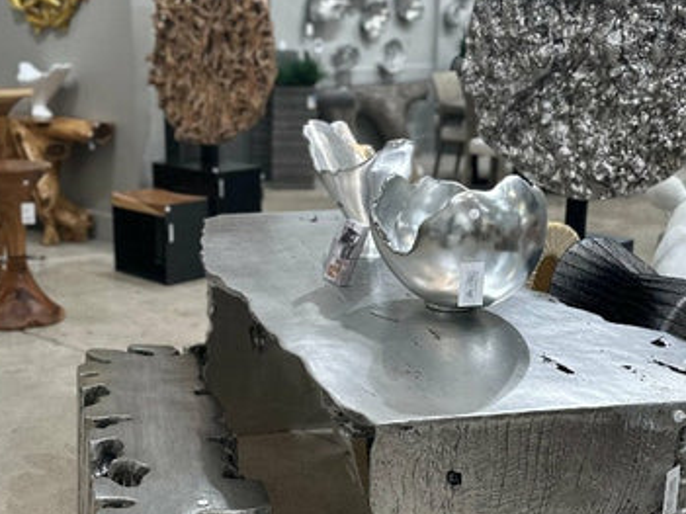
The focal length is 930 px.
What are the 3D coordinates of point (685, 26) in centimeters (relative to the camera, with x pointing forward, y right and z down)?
(224, 80, -54)

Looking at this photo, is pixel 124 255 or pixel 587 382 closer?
pixel 587 382

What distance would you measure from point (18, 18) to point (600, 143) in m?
4.44

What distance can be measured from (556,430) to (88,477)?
996 mm

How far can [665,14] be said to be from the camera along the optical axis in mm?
2268

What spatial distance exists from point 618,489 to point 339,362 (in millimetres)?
491

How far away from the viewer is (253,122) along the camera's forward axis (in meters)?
4.73

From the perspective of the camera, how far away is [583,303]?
2124 mm

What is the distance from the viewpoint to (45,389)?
10.6ft

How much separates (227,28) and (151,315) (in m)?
1.49

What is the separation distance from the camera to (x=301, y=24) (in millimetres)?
8014

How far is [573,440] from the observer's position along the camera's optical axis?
4.74ft

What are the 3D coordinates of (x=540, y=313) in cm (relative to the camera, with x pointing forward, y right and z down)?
(193, 40, 12)

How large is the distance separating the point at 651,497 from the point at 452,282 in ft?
1.71

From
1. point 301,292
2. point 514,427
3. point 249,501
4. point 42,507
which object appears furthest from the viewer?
point 42,507

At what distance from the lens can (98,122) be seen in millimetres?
5397

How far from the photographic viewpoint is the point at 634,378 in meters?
1.56

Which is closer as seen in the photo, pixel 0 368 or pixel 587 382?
pixel 587 382

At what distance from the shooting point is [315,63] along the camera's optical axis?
302 inches

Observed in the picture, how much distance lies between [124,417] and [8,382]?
4.80 feet

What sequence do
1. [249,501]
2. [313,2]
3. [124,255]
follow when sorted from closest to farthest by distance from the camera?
1. [249,501]
2. [124,255]
3. [313,2]

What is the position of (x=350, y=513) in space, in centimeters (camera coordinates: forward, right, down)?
(252, 2, 69)

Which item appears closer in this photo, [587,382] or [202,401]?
[587,382]
